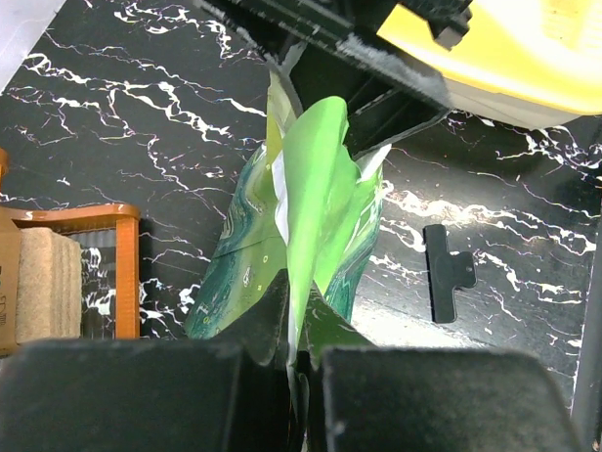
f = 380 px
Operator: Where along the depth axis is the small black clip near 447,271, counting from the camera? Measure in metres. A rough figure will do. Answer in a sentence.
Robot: The small black clip near 447,271 is at a depth of 0.39 metres.
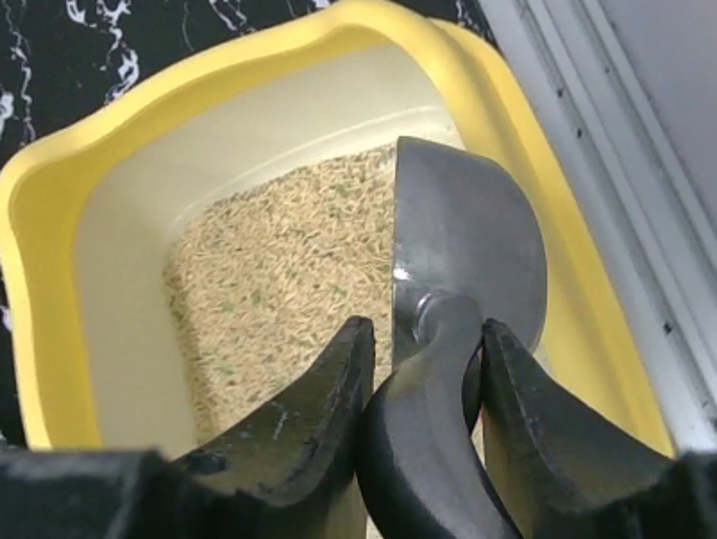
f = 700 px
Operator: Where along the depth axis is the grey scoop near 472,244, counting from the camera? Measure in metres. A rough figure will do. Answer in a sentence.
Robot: The grey scoop near 472,244 is at a depth of 0.17 metres.
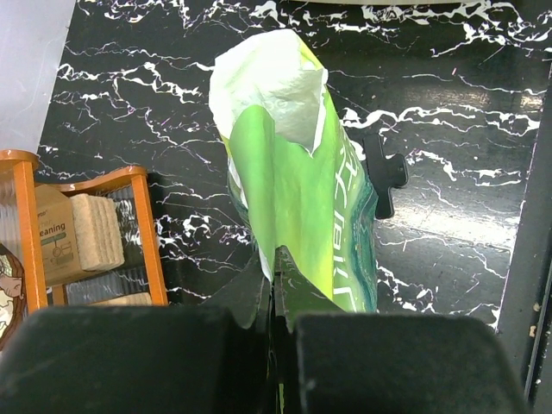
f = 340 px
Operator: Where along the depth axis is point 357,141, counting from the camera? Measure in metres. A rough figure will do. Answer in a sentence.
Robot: Point 357,141 is at a depth of 0.41 metres.
